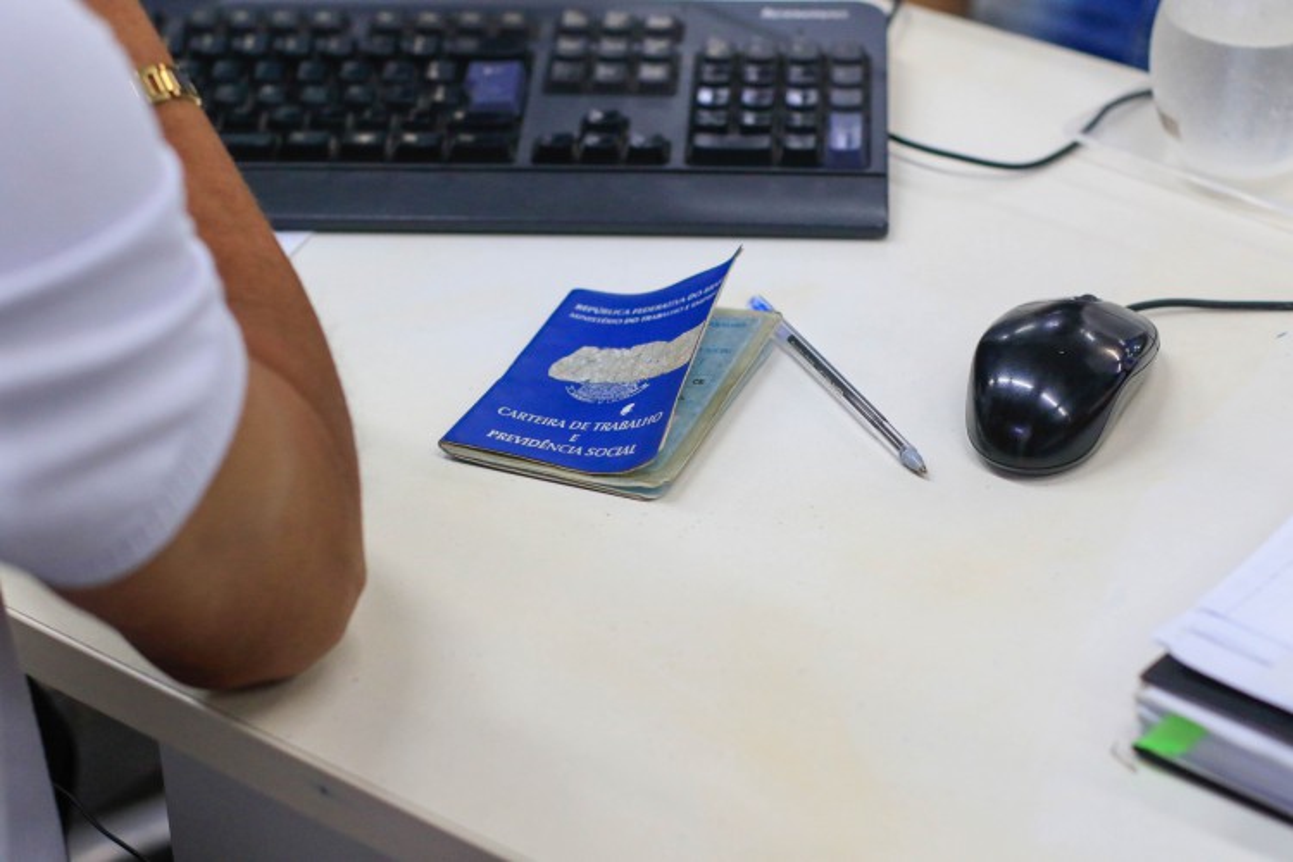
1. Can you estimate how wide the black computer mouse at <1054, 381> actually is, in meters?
Just about 0.060 m.
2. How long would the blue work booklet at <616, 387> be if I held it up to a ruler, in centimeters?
It measures roughly 13.6 cm.
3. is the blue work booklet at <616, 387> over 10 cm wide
no
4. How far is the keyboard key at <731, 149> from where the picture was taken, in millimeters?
I'd say 954 mm.
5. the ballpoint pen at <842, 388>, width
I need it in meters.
Around 0.007 m, I'd say.
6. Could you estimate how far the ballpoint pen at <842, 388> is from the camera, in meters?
Approximately 0.843 m.
